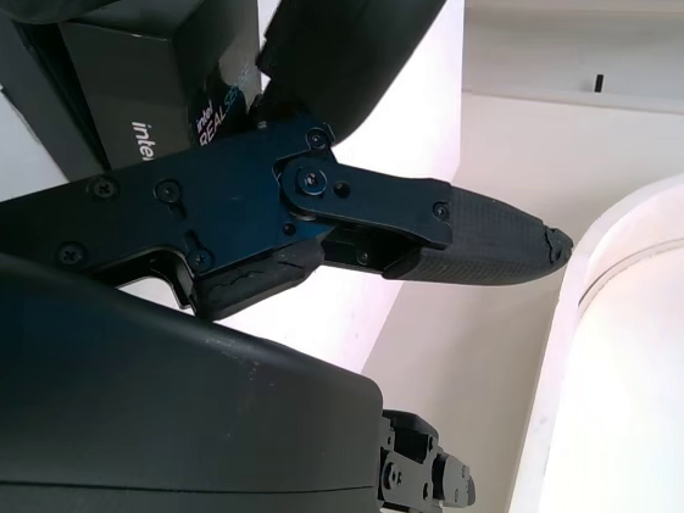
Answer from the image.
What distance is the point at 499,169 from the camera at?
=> 952 mm
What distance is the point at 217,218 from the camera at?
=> 81 mm
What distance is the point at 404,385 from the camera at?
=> 760 mm
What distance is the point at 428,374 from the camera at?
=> 758 mm
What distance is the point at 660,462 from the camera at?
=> 594 mm
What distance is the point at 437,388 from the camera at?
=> 744 mm
